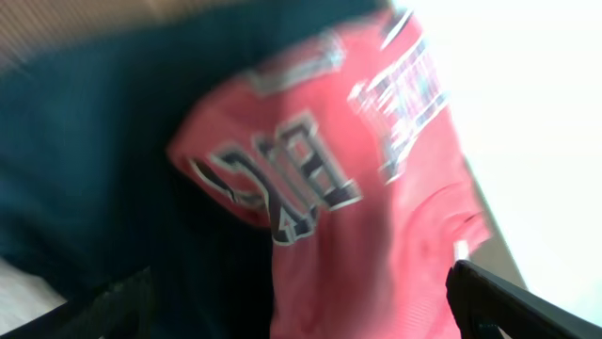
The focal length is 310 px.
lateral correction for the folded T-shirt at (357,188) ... right
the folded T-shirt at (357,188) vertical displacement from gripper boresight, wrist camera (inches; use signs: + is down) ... -0.2
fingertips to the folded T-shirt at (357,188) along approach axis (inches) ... 1.8
